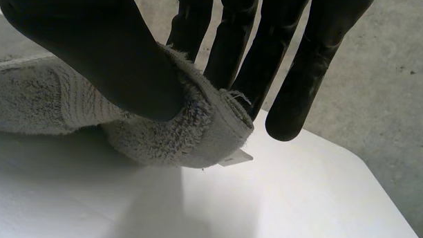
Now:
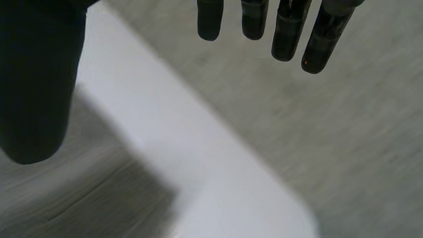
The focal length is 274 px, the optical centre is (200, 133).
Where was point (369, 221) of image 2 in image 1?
[411, 142]
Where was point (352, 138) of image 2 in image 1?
[364, 72]
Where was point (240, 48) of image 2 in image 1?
hidden
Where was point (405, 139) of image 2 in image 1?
[413, 53]
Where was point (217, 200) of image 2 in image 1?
[267, 151]
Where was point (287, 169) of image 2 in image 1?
[315, 123]
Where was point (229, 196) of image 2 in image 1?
[276, 147]
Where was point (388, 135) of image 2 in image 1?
[396, 55]
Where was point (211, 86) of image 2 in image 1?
hidden
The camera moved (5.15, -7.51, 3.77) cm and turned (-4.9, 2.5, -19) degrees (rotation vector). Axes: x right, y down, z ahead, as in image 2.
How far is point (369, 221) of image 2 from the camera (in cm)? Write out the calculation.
Match in image 1: (411, 142)
Lens distortion: small
Without the rotation = (411, 142) rotated by (4.9, -2.5, 19) degrees = (381, 183)
Disparity in y = 183 - 221 = -38 px
Pixels from centre = 183 - 133 = 50 px
Depth = (focal length · move down - pixels from centre · move ahead) / disparity = (274 · (-7.51) - 50 · 3.77) / (-38) = (-2057.74 - 188.5) / (-38) = -2246.24 / (-38) = 59.1 cm
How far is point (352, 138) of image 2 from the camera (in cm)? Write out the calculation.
Match in image 1: (364, 72)
Lens distortion: small
Without the rotation = (364, 72) rotated by (4.9, -2.5, 19) degrees = (365, 104)
Disparity in y = 104 - 138 = -34 px
Pixels from centre = 104 - 133 = -29 px
Depth = (focal length · move down - pixels from centre · move ahead) / disparity = (274 · (-7.51) - (-29) · 3.77) / (-34) = (-2057.74 - (-109.33)) / (-34) = -1948.41 / (-34) = 57.3 cm
